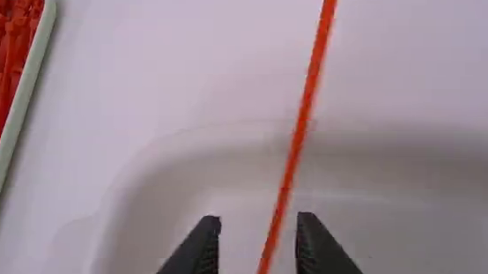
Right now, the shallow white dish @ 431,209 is 8.1 cm from the gripper tips.
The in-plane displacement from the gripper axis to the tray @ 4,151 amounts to 17.0 cm to the left and 5.3 cm down.
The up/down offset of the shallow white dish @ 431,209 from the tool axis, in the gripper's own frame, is 2.4 cm down.
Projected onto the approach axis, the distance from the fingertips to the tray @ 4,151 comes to 12.2 cm.
